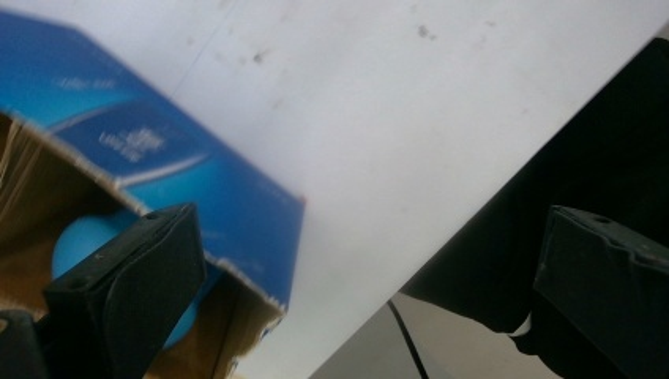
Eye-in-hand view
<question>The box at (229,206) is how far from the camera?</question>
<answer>225 mm</answer>
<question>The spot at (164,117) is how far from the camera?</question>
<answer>261 mm</answer>
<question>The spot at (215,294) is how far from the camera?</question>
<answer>290 mm</answer>
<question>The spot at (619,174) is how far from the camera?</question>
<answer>429 mm</answer>
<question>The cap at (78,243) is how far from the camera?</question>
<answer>177 mm</answer>
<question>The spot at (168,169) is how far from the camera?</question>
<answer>204 mm</answer>
